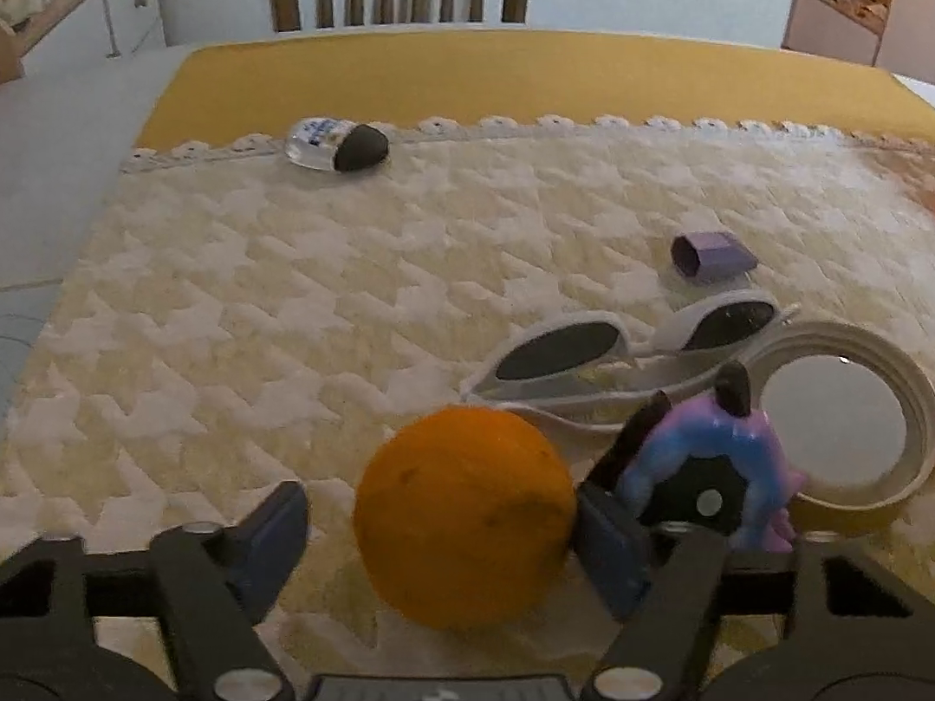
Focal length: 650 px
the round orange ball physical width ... 4.9 cm
